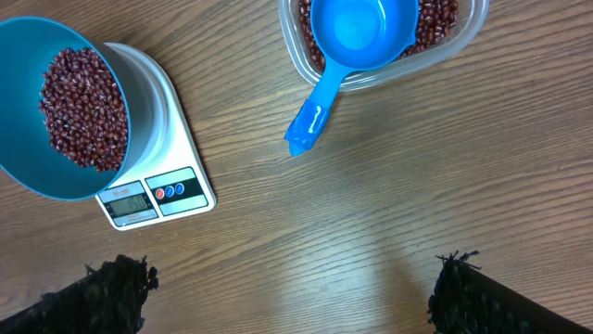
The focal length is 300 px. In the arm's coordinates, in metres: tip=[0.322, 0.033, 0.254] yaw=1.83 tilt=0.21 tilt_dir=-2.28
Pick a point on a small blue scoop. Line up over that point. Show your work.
Small blue scoop: at (363, 28)
Where the gripper would land: (322, 139)
Offset right in the picture: about 0.035 m
Offset up in the picture: about 0.109 m
Picture right, in the arm's axes = (cos(yaw), sin(yaw)) = (cos(1.83), sin(1.83)) = (-0.256, 0.967)
Picture up, in the arm's axes = (-sin(yaw), cos(yaw)) = (-0.967, -0.256)
Move = offset right * picture right + offset up * picture up = 0.035 * (-0.256, 0.967) + 0.109 * (-0.967, -0.256) = (-0.114, 0.006) m
Target = tip + move = (0.322, 0.033) + (-0.114, 0.006) = (0.208, 0.039) m
Length of the move = sqrt((-0.114)^2 + 0.006^2) = 0.114 m
Lined up before moving (within 0.02 m)? 0.114 >= 0.02, so no
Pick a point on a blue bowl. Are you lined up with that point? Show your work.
Blue bowl: at (35, 37)
Where the gripper would land: (322, 139)
Offset right in the picture: about -0.271 m
Offset up in the picture: about 0.104 m
Picture right, in the arm's axes = (cos(yaw), sin(yaw)) = (cos(1.83), sin(1.83)) = (-0.256, 0.967)
Picture up, in the arm's axes = (-sin(yaw), cos(yaw)) = (-0.967, -0.256)
Move = offset right * picture right + offset up * picture up = -0.271 * (-0.256, 0.967) + 0.104 * (-0.967, -0.256) = (-0.031, -0.289) m
Target = tip + move = (0.322, 0.033) + (-0.031, -0.289) = (0.291, -0.256) m
Length of the move = sqrt((-0.031)^2 + (-0.289)^2) = 0.291 m
Lined up (within 0.02 m)? 0.291 >= 0.02, so no
